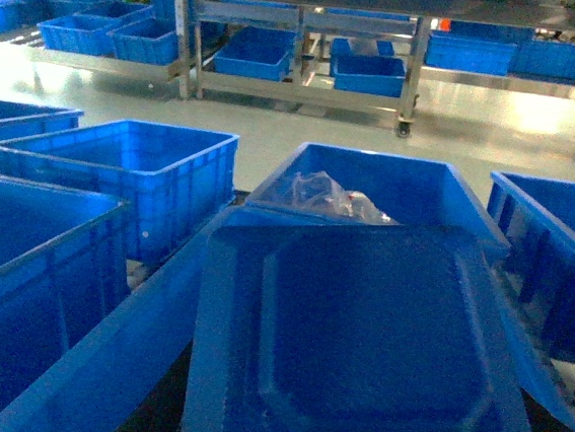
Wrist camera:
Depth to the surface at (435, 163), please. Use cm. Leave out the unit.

91.9

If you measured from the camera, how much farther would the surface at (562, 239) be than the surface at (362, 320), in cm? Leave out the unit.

48.6

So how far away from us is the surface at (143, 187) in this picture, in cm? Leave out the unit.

64.3

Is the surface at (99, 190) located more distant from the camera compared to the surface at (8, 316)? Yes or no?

Yes.

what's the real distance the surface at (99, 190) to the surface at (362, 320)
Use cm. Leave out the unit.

67.6

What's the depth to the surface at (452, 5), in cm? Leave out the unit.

73.7

